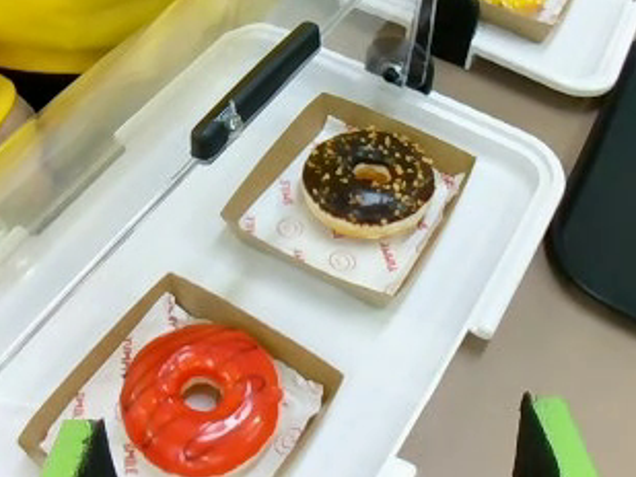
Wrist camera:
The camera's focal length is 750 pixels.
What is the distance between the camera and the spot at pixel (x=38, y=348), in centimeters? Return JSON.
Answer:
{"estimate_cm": 45.2}
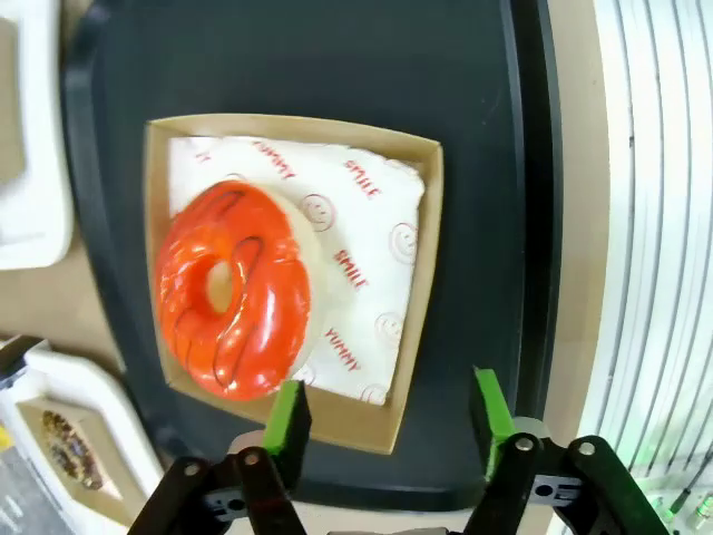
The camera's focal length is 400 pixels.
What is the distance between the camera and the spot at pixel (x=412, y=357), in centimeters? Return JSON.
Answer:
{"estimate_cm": 19.7}
